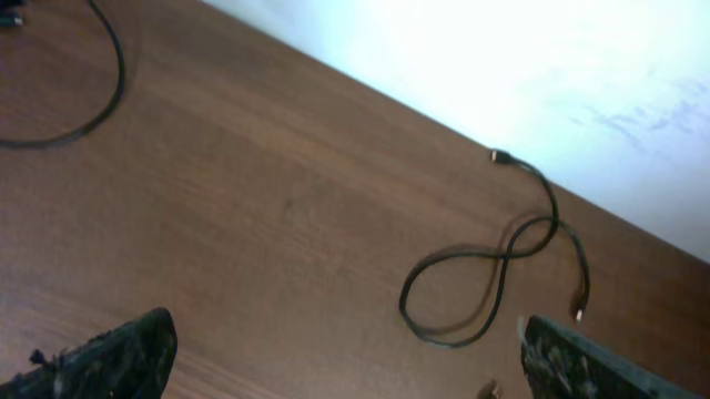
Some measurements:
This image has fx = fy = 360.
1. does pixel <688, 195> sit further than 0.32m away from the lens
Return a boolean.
True
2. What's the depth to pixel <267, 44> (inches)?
19in.
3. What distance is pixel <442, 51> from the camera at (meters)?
0.41m, roughly.
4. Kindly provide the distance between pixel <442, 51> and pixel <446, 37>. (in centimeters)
Around 2cm, point to point.
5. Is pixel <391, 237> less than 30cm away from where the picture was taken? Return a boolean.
False
